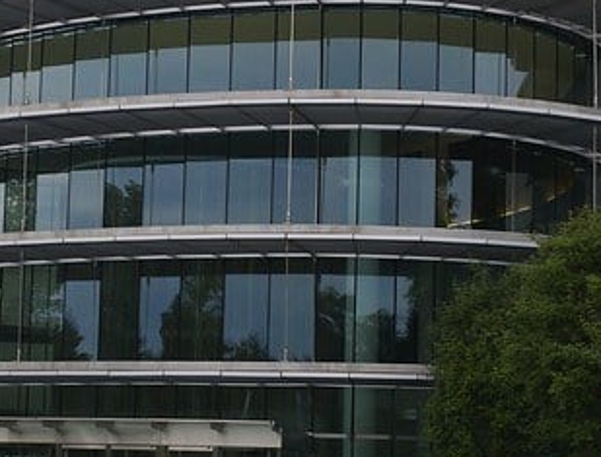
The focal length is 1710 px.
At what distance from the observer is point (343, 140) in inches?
1626

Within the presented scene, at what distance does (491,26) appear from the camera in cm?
4237

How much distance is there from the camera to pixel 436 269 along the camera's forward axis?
41332mm

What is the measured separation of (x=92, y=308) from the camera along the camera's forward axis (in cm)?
4271

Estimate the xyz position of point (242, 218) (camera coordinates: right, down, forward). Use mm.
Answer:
(-1413, -235, 41318)

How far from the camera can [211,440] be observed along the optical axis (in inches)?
1567

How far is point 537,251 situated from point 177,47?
1105 cm

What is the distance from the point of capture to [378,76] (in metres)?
41.2

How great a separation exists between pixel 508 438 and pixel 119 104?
12.0 m

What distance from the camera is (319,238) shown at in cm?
3894

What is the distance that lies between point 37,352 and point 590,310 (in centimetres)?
1665

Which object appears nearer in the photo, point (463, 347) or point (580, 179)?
point (463, 347)

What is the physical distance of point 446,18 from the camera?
138 feet

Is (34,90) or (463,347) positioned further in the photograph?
(34,90)

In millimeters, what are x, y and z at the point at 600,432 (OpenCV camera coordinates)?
(5535, 3774, 31479)

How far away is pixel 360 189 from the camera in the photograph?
40912mm

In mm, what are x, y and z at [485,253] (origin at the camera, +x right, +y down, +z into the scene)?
(4428, 606, 40864)

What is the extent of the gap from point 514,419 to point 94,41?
15.8 meters

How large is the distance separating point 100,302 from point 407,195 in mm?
8207

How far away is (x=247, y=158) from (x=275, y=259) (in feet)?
8.44
